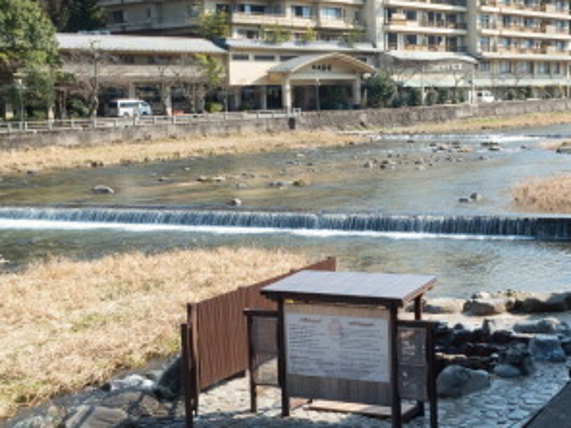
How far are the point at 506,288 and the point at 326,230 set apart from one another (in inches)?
341

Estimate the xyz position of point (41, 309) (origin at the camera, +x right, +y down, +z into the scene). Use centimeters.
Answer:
(-389, 154, 1621)

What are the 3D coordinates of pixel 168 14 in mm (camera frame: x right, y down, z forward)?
(-8499, -14730, 73821)

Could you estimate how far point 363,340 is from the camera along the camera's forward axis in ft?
30.4

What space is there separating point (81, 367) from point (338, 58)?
5974cm

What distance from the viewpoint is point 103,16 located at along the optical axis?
74.3 m

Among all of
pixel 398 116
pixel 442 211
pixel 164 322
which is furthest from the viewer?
pixel 398 116

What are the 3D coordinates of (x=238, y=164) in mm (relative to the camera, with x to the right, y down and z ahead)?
(-2167, -2302, 46469)

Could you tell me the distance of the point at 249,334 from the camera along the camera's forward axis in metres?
10.1

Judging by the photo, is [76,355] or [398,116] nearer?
[76,355]

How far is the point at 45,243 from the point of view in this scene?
85.2 ft

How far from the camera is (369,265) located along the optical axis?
67.0 feet

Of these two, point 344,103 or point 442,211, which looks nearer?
point 442,211

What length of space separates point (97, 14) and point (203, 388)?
214 ft

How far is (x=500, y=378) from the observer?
10.9m

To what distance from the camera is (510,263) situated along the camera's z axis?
66.1 ft

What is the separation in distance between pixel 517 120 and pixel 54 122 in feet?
128

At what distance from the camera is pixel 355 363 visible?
9.35 metres

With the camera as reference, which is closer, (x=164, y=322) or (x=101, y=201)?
(x=164, y=322)

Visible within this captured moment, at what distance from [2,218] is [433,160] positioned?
20.7m

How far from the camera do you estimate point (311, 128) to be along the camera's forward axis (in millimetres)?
62993

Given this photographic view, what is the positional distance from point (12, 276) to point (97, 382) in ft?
27.5

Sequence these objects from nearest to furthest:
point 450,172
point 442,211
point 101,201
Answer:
point 442,211 → point 101,201 → point 450,172
